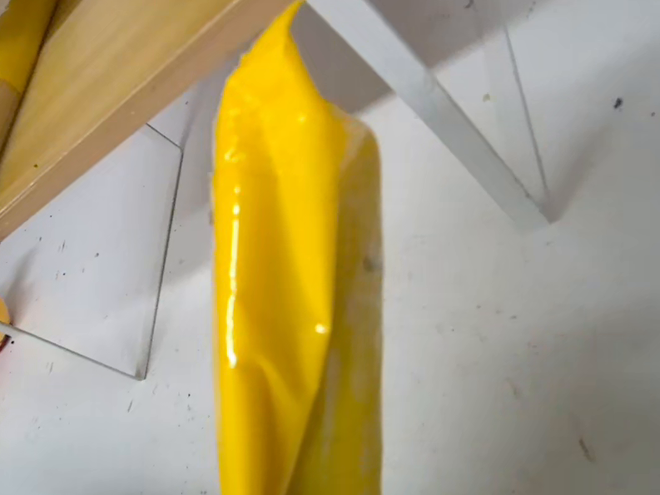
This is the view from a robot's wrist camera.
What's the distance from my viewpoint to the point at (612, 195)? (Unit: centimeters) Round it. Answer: 24 centimeters.
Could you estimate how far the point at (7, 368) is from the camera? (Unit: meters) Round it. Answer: 0.56 meters.
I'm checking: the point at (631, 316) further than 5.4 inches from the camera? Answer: Yes.
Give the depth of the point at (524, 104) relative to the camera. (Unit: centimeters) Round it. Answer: 28 centimeters.
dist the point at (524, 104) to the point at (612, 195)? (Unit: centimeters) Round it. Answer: 6 centimeters.
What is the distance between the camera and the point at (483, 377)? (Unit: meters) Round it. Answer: 0.24 meters.
